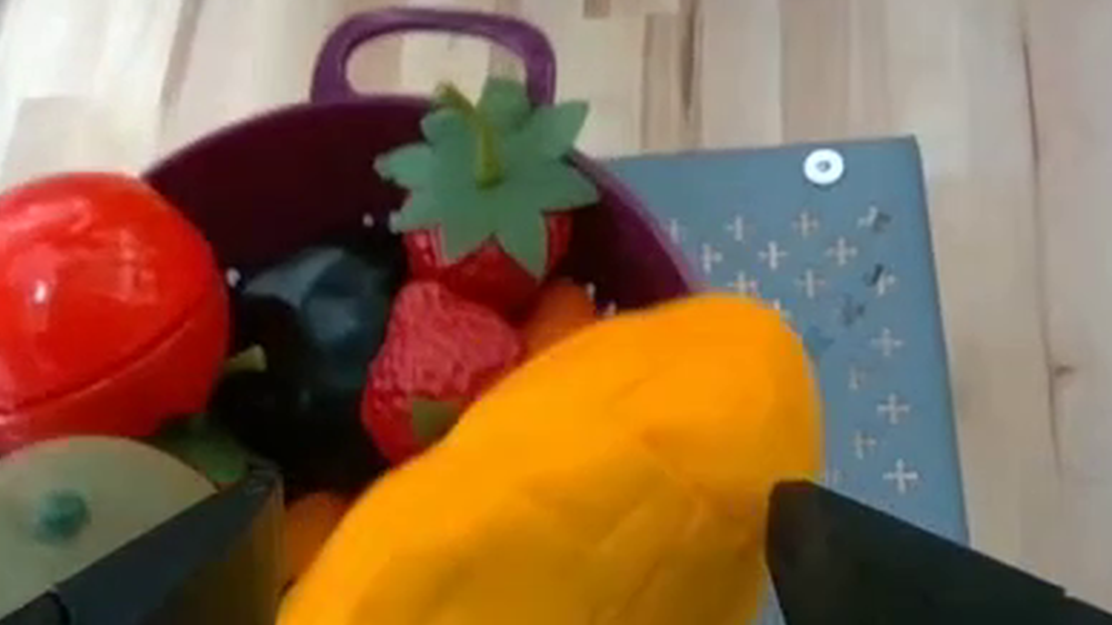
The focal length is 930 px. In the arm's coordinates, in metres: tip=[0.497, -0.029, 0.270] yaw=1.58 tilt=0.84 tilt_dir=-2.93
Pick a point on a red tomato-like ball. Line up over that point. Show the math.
Red tomato-like ball: at (70, 308)
Spot straight below the gripper: (535, 527)
Offset right in the image ≈ -0.081 m
Offset up in the image ≈ 0.047 m
Image right, in the arm's axes = (cos(yaw), sin(yaw)) = (cos(1.58), sin(1.58)) = (-0.009, 1.000)
Image up, in the arm's axes = (-sin(yaw), cos(yaw)) = (-1.000, -0.009)
Move = offset right × image right + offset up × image up = -0.081 × (-0.009, 1.000) + 0.047 × (-1.000, -0.009) = (-0.046, -0.081) m
Goal = tip + move = (0.497, -0.029) + (-0.046, -0.081) = (0.451, -0.110) m
Length of the move = √((-0.046)² + (-0.081)²) = 0.093 m
Already lined up (within 0.02 m)? 0.093 ≥ 0.02, so no
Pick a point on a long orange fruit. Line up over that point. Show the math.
Long orange fruit: at (520, 589)
Spot straight below the gripper: (535, 527)
Offset right in the image ≈ -0.003 m
Offset up in the image ≈ -0.007 m
Image right, in the arm's axes = (cos(yaw), sin(yaw)) = (cos(1.58), sin(1.58)) = (-0.009, 1.000)
Image up, in the arm's axes = (-sin(yaw), cos(yaw)) = (-1.000, -0.009)
Move = offset right × image right + offset up × image up = -0.003 × (-0.009, 1.000) + (-0.007) × (-1.000, -0.009) = (0.007, -0.003) m
Goal = tip + move = (0.497, -0.029) + (0.007, -0.003) = (0.504, -0.032) m
Length of the move = √(0.007² + (-0.003)²) = 0.008 m
Already lined up (within 0.02 m)? 0.008 < 0.02, so yes
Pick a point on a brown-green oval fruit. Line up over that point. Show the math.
Brown-green oval fruit: at (50, 543)
Spot straight below the gripper: (535, 527)
Offset right in the image ≈ -0.071 m
Offset up in the image ≈ 0.003 m
Image right, in the arm's axes = (cos(yaw), sin(yaw)) = (cos(1.58), sin(1.58)) = (-0.009, 1.000)
Image up, in the arm's axes = (-sin(yaw), cos(yaw)) = (-1.000, -0.009)
Move = offset right × image right + offset up × image up = -0.071 × (-0.009, 1.000) + 0.003 × (-1.000, -0.009) = (-0.002, -0.071) m
Goal = tip + move = (0.497, -0.029) + (-0.002, -0.071) = (0.495, -0.100) m
Length of the move = √((-0.002)² + (-0.071)²) = 0.071 m
Already lined up (within 0.02 m)? 0.071 ≥ 0.02, so no
